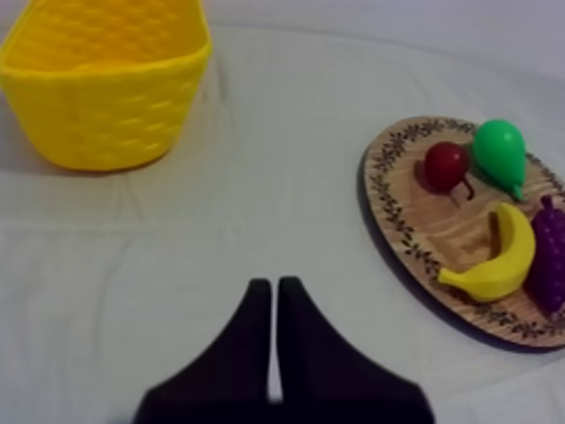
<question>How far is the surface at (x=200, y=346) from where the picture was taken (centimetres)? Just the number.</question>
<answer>29.7</answer>
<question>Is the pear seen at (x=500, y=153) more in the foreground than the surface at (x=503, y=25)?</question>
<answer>Yes</answer>
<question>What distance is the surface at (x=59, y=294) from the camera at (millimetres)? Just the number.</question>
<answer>301</answer>
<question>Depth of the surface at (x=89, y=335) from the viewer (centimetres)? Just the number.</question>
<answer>28.5</answer>
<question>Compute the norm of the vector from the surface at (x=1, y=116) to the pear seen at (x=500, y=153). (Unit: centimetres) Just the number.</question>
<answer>58.6</answer>
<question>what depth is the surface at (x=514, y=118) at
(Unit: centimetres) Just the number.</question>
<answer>62.9</answer>
